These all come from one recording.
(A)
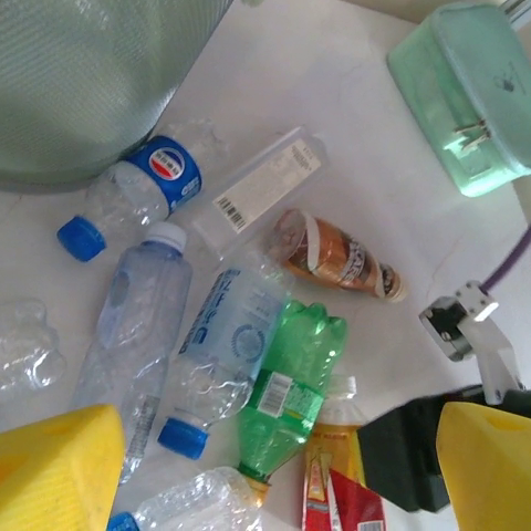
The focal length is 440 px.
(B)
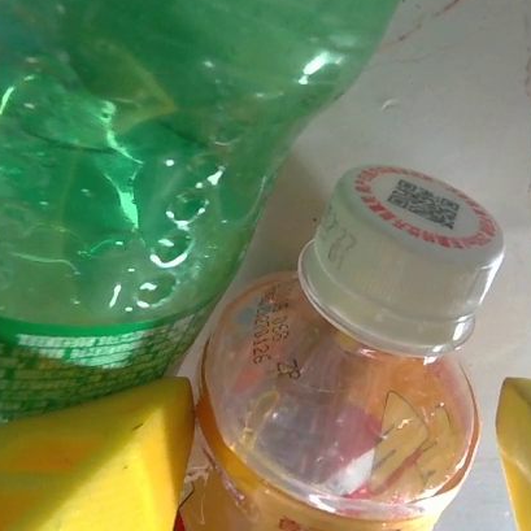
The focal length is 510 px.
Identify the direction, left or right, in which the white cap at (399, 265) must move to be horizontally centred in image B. left
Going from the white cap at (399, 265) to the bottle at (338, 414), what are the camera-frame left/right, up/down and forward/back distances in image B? 0.9 cm to the left, 2.5 cm down, 0.7 cm forward
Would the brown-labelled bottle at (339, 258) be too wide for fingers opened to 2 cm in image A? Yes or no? yes
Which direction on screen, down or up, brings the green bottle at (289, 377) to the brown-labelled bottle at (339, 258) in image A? up
